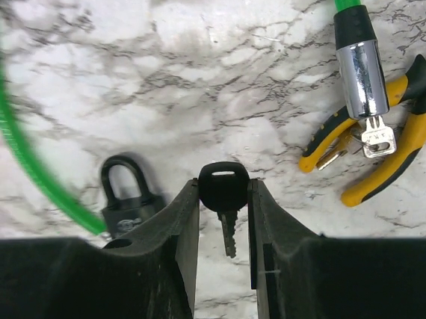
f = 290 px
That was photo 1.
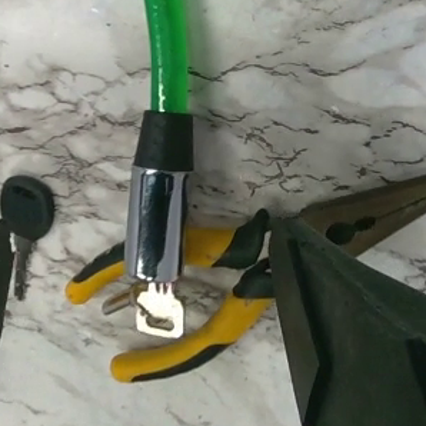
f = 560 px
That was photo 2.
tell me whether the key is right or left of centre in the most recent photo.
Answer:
left
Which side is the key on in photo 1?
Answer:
right
